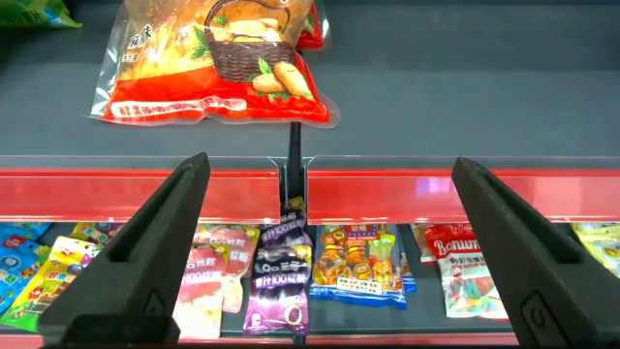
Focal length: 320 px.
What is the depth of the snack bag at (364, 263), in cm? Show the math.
Real size ≈ 15.2 cm
Edge pixels: (316, 258), (400, 267)
Size in pixels = √((400 − 316)² + (267 − 258)²) = 84 px
Depth = focal length × real size / size in pixels = 320 × 15.2 / 84 = 57.9 cm
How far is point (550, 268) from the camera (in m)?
0.077
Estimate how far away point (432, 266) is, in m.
0.592
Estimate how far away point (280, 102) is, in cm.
24.8
